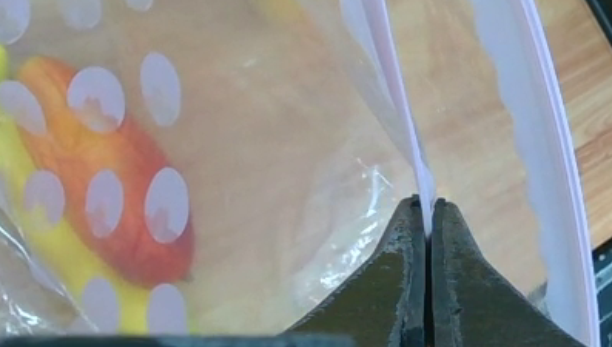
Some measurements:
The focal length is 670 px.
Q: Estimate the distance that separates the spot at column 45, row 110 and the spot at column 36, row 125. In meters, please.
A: It's about 0.009 meters.
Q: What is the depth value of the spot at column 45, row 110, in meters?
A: Depth: 0.372 meters.
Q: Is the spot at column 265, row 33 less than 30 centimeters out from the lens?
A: No
